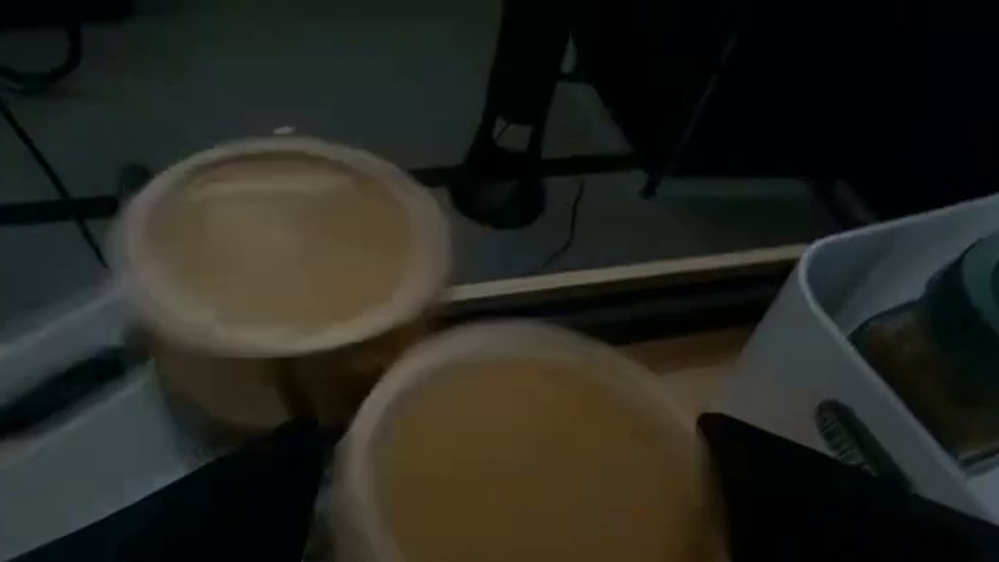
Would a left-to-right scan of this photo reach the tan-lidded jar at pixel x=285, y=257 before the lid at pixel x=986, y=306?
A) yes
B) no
A

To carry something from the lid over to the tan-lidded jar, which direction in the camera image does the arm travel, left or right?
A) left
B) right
A

